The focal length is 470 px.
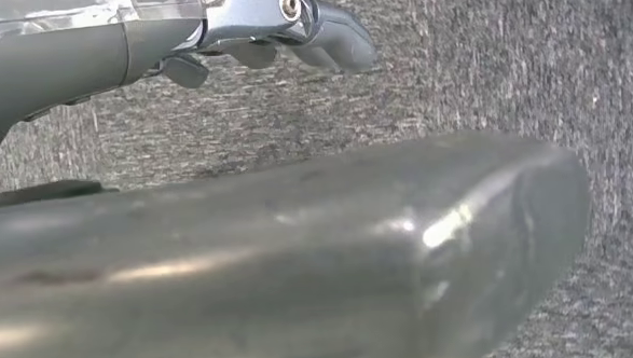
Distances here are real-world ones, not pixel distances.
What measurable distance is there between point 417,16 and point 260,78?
15.8cm

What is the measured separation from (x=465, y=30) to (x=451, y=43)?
0.015m

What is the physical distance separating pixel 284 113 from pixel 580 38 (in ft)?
0.856

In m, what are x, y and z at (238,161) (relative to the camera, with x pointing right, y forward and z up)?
(-0.081, 0.477, 0.019)

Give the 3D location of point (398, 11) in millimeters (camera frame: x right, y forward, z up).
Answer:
(73, 419, 151)

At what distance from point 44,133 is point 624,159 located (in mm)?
589

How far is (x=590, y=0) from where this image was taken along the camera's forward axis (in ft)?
1.270

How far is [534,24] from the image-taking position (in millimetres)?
399

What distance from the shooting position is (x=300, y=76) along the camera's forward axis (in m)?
0.448

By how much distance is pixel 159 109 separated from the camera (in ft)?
1.596

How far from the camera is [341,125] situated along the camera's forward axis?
44.8cm

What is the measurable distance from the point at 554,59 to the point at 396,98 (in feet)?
0.432

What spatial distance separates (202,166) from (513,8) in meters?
0.327

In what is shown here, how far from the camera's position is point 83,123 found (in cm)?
51.0

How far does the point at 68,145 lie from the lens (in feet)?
1.702

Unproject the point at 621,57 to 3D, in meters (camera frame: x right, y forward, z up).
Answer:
(0.244, 0.390, 0.098)

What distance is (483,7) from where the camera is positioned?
1.326 feet

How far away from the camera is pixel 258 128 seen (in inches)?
18.36
